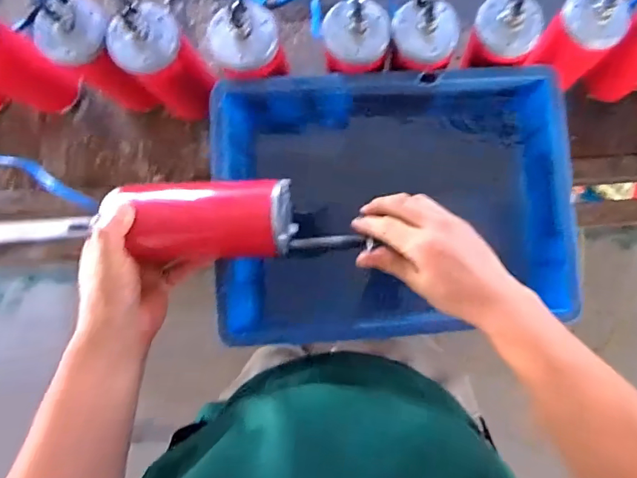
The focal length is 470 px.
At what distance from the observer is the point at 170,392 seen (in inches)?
44.31

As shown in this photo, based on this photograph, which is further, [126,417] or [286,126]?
[286,126]

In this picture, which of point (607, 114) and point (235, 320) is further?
point (607, 114)

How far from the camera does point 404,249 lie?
428 mm

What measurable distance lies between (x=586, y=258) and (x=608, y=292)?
5.25 inches

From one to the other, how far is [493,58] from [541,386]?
0.368m

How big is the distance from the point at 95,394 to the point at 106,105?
0.434 m

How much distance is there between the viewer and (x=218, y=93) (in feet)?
1.772

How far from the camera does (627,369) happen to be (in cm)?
146.7

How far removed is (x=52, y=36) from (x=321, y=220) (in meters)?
0.351

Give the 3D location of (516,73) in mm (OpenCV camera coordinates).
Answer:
(232, -194, 510)

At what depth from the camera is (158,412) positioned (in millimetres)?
1118

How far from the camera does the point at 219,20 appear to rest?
515 millimetres

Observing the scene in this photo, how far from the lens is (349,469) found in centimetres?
30.9

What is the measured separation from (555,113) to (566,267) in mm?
177

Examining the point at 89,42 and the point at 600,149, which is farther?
the point at 600,149

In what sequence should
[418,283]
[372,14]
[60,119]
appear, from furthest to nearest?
[60,119] > [372,14] > [418,283]

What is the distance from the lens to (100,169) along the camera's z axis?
0.698m

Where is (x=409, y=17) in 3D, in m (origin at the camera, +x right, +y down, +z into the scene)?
(0.101, -0.245, 0.496)

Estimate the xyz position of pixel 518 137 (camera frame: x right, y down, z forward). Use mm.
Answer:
(248, -126, 544)

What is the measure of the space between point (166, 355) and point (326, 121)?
777mm

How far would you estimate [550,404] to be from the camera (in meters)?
0.375

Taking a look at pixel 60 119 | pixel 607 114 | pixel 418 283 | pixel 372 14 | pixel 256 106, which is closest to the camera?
pixel 418 283
